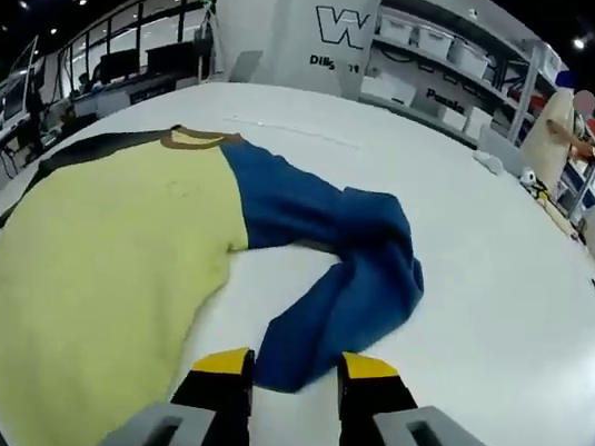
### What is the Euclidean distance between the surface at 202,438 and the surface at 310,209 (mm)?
That's roughly 178 mm.

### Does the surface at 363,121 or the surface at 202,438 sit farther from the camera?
It would be the surface at 363,121.

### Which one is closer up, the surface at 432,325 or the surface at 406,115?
Going with the surface at 432,325.

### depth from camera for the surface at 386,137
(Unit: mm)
492 mm, roughly.

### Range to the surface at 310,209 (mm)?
Estimated at 199 mm.

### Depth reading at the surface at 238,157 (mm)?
Roughly 283 mm.

